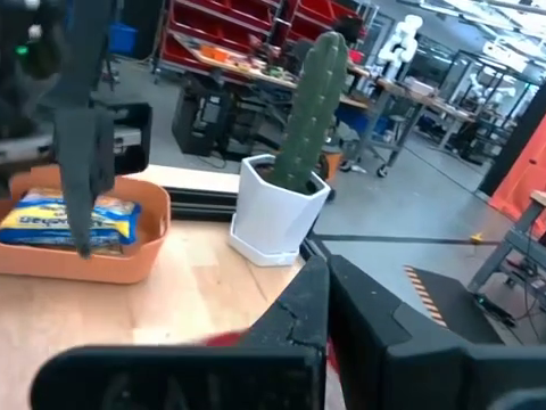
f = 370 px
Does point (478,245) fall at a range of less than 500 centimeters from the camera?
yes
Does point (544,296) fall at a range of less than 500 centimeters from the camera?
yes
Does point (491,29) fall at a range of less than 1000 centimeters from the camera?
yes
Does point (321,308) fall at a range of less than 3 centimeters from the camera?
no
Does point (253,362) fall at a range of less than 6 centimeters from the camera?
yes
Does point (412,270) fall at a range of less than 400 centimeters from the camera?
yes
